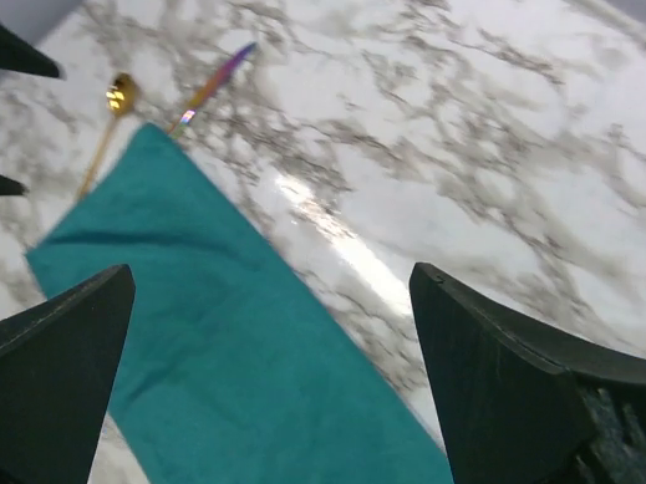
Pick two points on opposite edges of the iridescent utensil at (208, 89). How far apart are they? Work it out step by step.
Physical size ≈ 14.5 cm
Edge pixels: (169, 135), (248, 45)
Size in pixels = sqrt((248 - 169)^2 + (135 - 45)^2) = 120 px
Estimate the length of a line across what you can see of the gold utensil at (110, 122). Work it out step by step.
Physical size ≈ 16.4 cm
Edge pixels: (82, 197), (128, 75)
Size in pixels = sqrt((128 - 82)^2 + (197 - 75)^2) = 130 px
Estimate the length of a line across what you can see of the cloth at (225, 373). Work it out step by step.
Physical size ≈ 23.2 cm
Edge pixels: (133, 451), (315, 300)
Size in pixels = sqrt((315 - 133)^2 + (451 - 300)^2) = 236 px
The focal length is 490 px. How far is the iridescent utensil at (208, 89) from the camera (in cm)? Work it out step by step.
Distance from the camera = focal length * physical size / size in pixels = 490 * 14.5 / 120 = 59.2 cm
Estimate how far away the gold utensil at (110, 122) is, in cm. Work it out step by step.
Distance from the camera = focal length * physical size / size in pixels = 490 * 16.4 / 130 = 61.8 cm
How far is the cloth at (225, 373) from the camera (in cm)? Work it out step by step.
Distance from the camera = focal length * physical size / size in pixels = 490 * 23.2 / 236 = 48.2 cm
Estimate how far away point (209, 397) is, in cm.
46.7
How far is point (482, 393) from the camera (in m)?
0.096
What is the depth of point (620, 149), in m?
0.425
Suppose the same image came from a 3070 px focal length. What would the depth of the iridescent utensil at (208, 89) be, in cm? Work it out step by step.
Distance from the camera = focal length * physical size / size in pixels = 3070 * 14.5 / 120 = 371.0 cm
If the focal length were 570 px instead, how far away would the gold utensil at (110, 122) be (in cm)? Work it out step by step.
Distance from the camera = focal length * physical size / size in pixels = 570 * 16.4 / 130 = 71.9 cm
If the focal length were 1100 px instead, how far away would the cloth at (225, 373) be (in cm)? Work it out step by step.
Distance from the camera = focal length * physical size / size in pixels = 1100 * 23.2 / 236 = 108.1 cm
